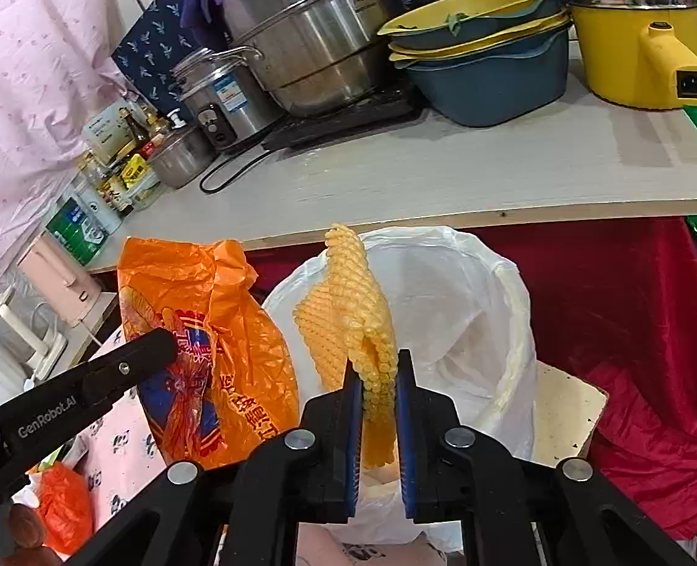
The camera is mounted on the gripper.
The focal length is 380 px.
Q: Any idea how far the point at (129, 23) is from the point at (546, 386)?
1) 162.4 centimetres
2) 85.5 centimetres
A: 1
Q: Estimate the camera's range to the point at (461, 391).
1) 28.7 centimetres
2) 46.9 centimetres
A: 2
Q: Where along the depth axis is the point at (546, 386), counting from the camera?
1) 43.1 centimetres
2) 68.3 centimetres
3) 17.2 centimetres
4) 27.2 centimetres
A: 1
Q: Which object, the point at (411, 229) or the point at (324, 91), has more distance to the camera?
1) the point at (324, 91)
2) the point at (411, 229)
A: 1
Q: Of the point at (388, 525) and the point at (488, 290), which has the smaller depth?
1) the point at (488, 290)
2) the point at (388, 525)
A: 2
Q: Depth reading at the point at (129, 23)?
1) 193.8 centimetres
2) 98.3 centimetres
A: 2
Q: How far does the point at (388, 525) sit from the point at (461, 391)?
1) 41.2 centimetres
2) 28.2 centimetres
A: 2
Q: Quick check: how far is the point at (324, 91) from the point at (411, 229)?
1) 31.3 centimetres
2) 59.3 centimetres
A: 1
